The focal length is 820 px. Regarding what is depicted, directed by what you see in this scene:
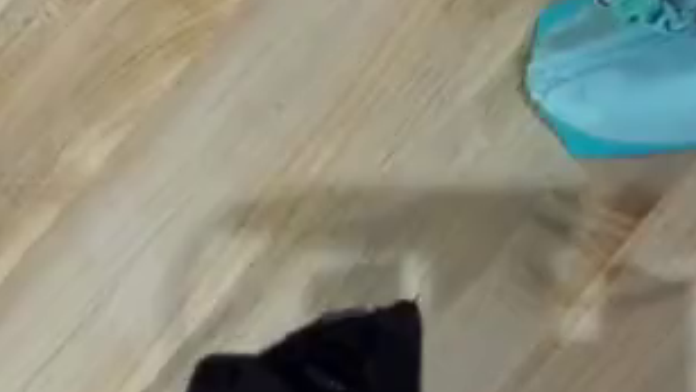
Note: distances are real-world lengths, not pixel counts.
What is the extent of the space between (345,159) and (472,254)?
8.1 cm

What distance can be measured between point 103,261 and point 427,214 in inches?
6.58

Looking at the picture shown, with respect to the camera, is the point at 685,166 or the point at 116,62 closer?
the point at 685,166

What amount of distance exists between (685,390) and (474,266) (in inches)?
4.85

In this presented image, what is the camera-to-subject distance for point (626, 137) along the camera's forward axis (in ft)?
1.237

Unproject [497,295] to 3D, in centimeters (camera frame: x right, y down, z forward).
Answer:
(7.6, 5.0, 41.0)

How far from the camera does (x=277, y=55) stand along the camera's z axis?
0.434 meters

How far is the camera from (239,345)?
0.422 meters

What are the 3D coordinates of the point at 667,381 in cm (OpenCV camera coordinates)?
(16.1, 9.3, 39.7)

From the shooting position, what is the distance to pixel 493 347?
0.408m

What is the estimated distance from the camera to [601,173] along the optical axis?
1.346ft

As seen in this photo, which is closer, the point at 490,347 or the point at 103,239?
the point at 490,347

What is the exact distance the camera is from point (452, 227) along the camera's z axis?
0.416 meters

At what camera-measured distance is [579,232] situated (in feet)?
1.341

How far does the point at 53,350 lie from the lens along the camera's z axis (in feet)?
1.418

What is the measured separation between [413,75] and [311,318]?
13.4 centimetres

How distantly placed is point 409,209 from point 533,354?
97 millimetres

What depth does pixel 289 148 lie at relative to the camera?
42.9 cm

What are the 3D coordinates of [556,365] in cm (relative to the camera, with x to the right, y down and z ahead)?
(10.5, 8.6, 40.3)

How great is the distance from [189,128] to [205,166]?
21 mm
